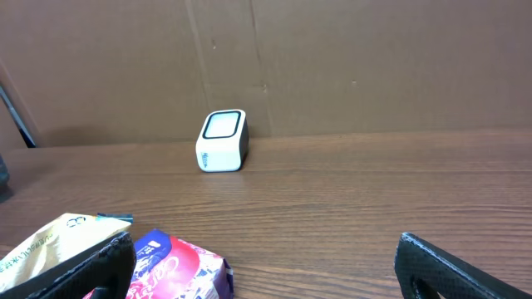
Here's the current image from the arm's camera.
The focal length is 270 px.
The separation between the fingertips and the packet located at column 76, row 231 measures 345 millimeters.
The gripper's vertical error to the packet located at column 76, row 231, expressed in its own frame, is 164 millimeters down.
